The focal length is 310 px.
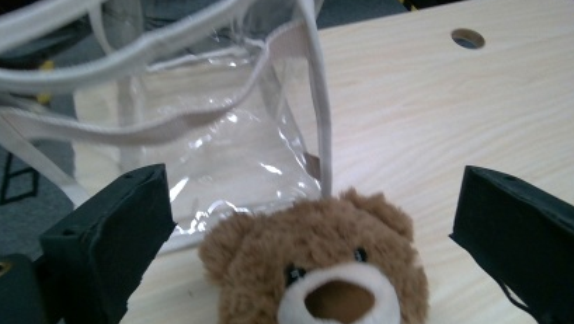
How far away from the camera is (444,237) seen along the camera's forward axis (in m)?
0.295

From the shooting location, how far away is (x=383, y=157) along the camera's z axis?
0.341 metres

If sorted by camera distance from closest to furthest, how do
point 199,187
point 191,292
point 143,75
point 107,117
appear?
point 191,292, point 199,187, point 107,117, point 143,75

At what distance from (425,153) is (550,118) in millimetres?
182

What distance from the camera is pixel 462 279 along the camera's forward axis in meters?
0.275

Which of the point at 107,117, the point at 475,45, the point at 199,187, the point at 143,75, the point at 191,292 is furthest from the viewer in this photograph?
the point at 475,45

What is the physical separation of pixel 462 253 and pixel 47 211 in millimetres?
1130

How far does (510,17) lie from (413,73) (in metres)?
0.236

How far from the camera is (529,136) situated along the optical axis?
36.4 cm

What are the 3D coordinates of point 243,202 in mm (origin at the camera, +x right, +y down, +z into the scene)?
(-44, 41, 306)

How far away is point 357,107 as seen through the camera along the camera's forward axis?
37.9 cm

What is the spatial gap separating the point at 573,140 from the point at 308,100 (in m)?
0.320

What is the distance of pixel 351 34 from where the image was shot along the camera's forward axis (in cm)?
45.5

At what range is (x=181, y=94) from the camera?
0.378 meters

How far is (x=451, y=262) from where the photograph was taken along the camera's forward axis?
0.928ft

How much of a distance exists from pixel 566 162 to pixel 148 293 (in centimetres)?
46.0

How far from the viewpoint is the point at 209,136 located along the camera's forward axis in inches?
13.65

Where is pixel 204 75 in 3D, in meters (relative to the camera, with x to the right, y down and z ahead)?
(-0.109, -0.114, 0.398)

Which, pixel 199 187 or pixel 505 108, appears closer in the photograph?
pixel 199 187

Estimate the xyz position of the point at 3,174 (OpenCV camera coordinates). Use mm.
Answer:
(-947, 42, 1003)

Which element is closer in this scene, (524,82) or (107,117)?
(107,117)

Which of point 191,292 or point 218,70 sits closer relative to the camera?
point 191,292

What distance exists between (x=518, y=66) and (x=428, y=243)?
12.55 inches
